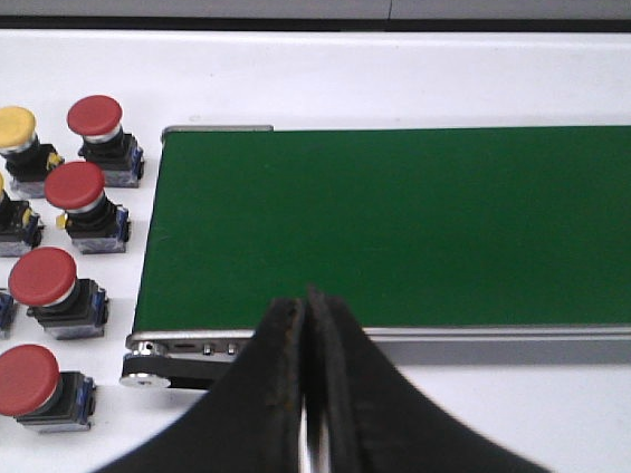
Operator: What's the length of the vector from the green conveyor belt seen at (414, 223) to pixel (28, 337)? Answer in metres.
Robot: 0.273 metres
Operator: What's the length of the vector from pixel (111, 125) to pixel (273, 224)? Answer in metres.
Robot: 0.139 metres
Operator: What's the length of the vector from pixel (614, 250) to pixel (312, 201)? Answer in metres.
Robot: 0.186 metres
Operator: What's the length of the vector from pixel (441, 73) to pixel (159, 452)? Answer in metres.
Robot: 0.500 metres
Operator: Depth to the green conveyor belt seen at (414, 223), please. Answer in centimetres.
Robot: 34.7 centimetres
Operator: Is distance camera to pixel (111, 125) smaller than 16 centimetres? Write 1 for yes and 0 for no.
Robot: 0
